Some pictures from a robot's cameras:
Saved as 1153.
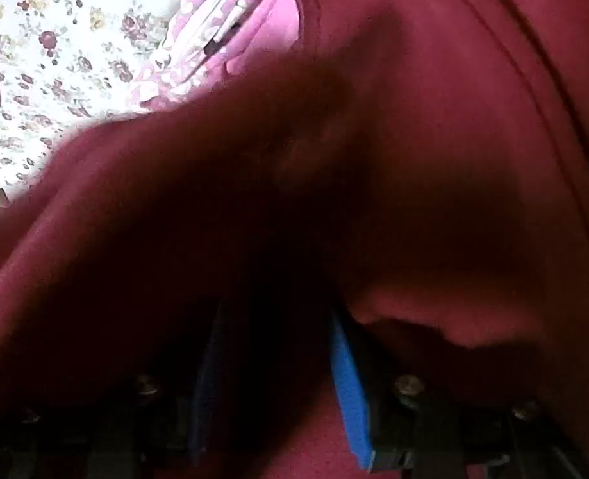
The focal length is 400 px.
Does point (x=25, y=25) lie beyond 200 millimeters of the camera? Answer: yes
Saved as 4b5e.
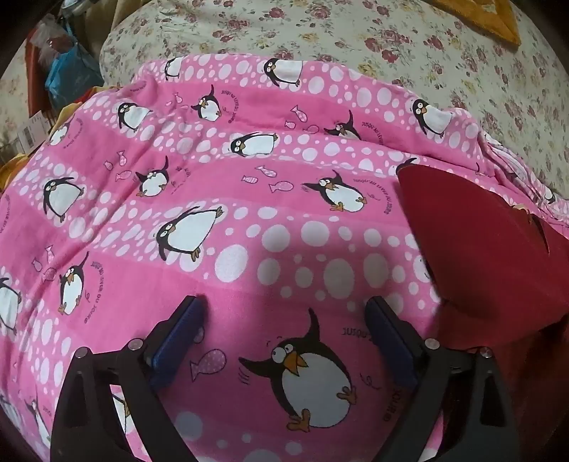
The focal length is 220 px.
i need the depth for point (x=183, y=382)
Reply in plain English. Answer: About 76 millimeters.
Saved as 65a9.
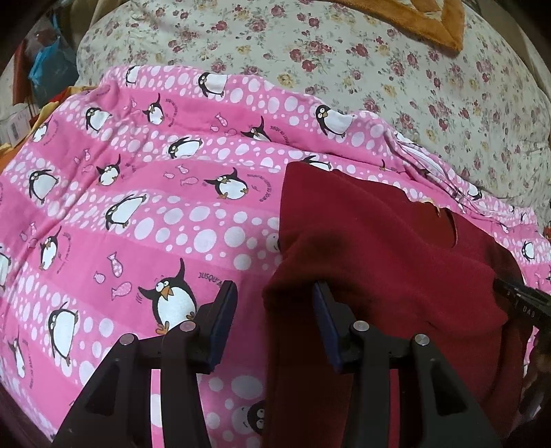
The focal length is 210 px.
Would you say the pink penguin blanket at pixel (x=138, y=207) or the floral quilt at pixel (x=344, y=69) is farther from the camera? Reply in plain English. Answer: The floral quilt lies farther out.
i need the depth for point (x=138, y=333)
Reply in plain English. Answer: Depth: 111 millimeters.
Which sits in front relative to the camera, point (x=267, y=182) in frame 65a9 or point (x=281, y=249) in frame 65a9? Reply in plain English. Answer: It's point (x=281, y=249) in frame 65a9.
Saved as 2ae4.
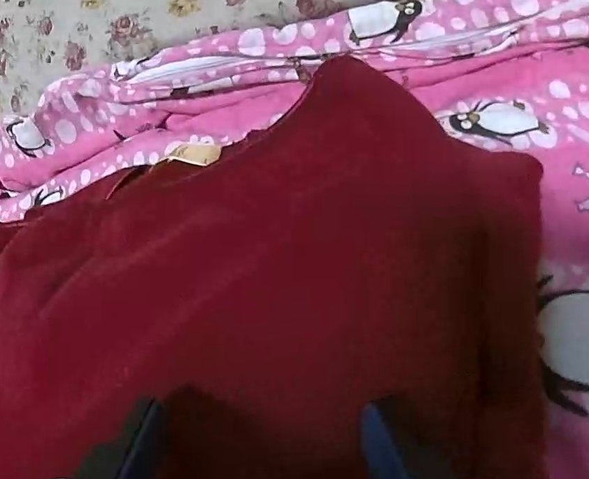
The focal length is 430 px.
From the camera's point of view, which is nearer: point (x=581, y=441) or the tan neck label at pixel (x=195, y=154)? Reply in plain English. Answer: The closer one is point (x=581, y=441).
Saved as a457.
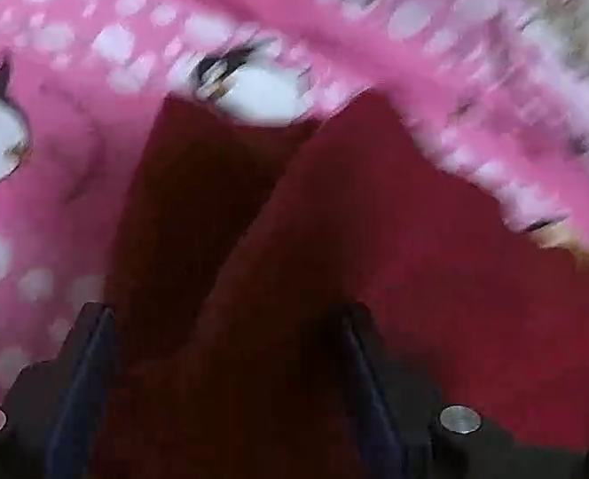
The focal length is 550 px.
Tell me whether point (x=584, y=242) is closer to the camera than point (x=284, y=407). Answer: no
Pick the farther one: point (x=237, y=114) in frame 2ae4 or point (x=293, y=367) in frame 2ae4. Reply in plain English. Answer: Point (x=237, y=114) in frame 2ae4 is further.
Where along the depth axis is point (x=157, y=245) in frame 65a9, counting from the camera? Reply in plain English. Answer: It's roughly 158 millimeters from the lens.
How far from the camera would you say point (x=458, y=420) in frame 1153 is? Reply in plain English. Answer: I'd say 69 millimeters.
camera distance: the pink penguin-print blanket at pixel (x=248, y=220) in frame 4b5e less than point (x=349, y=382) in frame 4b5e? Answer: no
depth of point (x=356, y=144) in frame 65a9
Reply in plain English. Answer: Approximately 267 millimeters.
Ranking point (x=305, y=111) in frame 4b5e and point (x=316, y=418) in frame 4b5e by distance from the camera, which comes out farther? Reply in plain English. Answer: I'd go with point (x=305, y=111) in frame 4b5e.
